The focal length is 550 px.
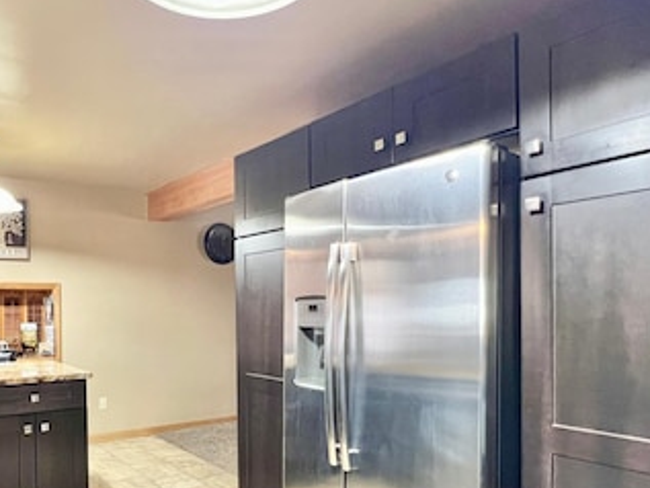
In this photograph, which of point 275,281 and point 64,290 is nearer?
point 275,281

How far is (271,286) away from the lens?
2803 mm

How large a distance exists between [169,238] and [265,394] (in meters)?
3.14

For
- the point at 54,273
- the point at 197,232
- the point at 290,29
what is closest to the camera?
the point at 290,29

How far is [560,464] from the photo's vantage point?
173 centimetres

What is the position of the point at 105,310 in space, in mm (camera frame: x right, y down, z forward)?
(-2133, 640, 4976)

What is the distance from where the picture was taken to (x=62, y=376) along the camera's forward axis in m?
2.86

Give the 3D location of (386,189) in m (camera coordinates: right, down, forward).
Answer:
(0.19, -0.17, 2.03)

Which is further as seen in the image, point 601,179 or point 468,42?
point 468,42

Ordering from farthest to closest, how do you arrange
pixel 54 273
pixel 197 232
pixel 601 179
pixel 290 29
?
pixel 197 232
pixel 54 273
pixel 290 29
pixel 601 179

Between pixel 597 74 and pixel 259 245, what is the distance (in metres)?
1.63

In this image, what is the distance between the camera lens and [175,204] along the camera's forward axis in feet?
16.4

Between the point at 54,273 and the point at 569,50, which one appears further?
the point at 54,273

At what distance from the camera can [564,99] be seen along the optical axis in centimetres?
188

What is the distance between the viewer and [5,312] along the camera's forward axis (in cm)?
455

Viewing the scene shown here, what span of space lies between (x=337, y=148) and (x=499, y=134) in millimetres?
760

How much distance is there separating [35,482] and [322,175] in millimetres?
2295

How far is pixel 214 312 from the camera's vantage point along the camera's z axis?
19.1ft

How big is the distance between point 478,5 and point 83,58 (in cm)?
167

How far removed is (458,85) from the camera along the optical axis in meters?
2.18

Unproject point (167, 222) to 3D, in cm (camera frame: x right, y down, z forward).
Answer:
(-164, -21, 551)

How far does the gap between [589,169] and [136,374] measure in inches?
177

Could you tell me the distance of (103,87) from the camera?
9.28ft
